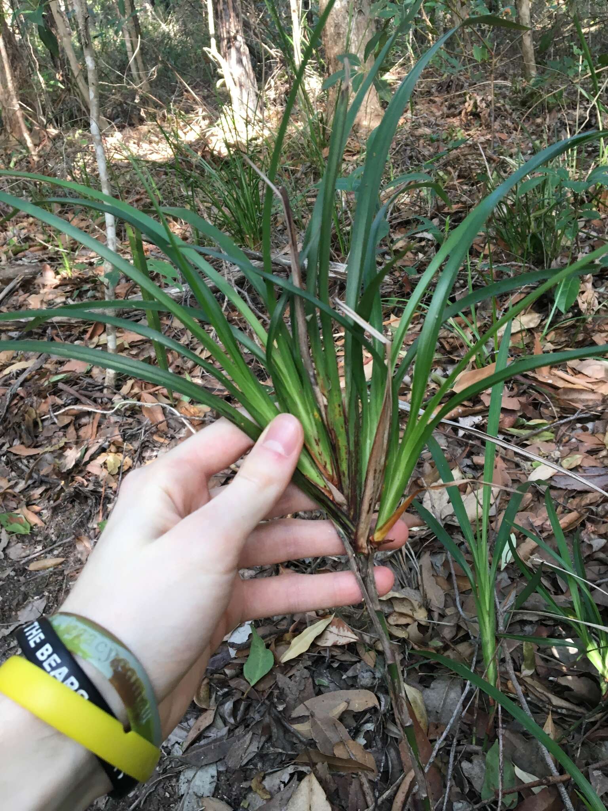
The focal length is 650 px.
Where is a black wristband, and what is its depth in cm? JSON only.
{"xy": [73, 679], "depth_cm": 21.9}
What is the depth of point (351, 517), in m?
0.26
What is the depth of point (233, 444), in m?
0.30
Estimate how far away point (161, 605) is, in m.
0.24
